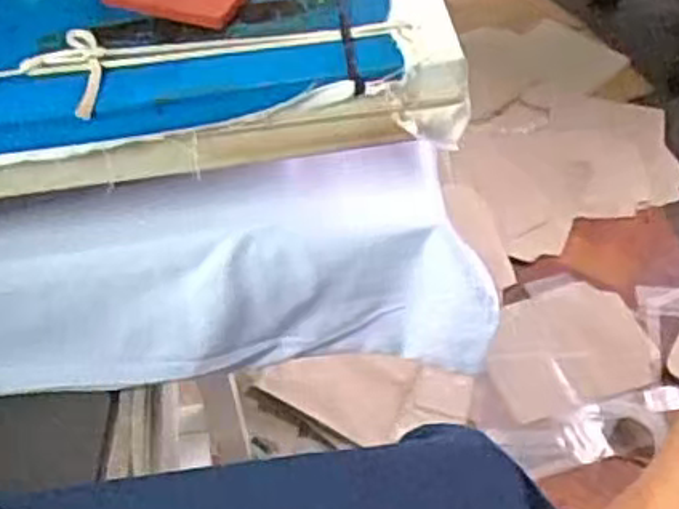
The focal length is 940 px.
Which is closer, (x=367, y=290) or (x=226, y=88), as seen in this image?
(x=226, y=88)

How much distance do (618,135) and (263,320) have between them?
136.5 cm

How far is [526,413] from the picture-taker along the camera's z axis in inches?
56.82

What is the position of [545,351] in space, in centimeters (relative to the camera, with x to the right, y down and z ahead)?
(32.3, 15.1, 150.2)

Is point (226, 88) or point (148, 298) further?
point (148, 298)

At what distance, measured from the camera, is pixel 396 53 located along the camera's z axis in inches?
18.49

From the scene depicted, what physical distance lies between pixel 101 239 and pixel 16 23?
0.135 meters

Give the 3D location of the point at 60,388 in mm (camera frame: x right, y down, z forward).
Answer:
(-177, 84, 596)

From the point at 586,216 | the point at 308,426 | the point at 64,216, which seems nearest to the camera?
the point at 64,216

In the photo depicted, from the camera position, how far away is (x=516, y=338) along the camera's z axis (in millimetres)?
1517

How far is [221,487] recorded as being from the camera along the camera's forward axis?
0.456m

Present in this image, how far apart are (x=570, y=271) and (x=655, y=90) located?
1.646 feet

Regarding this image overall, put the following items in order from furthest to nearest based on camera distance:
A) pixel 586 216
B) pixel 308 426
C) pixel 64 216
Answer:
1. pixel 586 216
2. pixel 308 426
3. pixel 64 216

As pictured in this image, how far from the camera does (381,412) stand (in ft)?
4.681

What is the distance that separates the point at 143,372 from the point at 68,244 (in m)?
0.097

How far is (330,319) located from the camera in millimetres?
620

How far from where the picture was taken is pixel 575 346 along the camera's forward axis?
1.511m

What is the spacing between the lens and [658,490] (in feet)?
1.122

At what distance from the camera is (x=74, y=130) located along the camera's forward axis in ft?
1.522

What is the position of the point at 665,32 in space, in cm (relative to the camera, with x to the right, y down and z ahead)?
(67.1, -45.8, 193.7)

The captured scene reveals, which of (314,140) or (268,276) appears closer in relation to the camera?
(314,140)

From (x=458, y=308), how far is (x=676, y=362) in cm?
100.5

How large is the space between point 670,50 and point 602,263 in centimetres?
56.3
